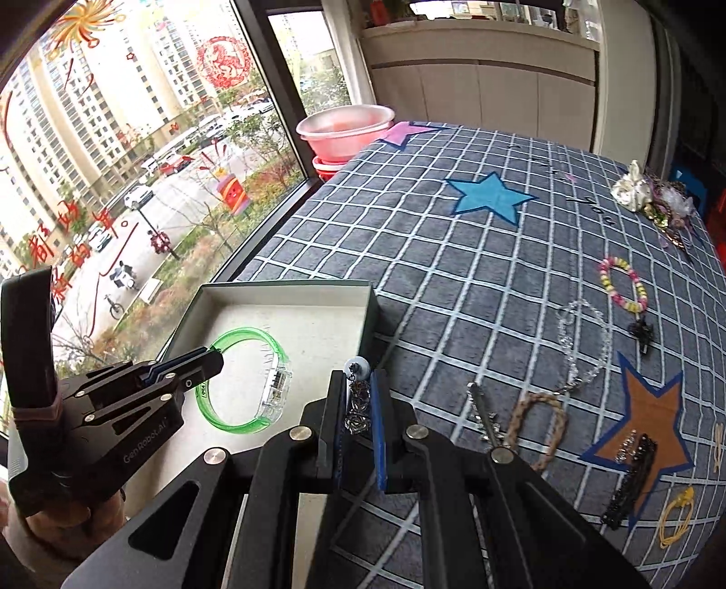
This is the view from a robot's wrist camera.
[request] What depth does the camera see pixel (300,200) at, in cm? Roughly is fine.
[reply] About 119 centimeters from the camera.
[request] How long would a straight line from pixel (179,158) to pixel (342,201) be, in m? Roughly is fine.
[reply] Roughly 0.75 meters in a straight line.
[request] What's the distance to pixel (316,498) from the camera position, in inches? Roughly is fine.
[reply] It's roughly 7 inches from the lens.
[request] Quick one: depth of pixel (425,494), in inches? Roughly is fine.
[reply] It's roughly 2 inches from the lens.
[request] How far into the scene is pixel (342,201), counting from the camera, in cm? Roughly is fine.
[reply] Estimated at 38 centimeters.
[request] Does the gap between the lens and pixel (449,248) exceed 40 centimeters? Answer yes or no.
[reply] no
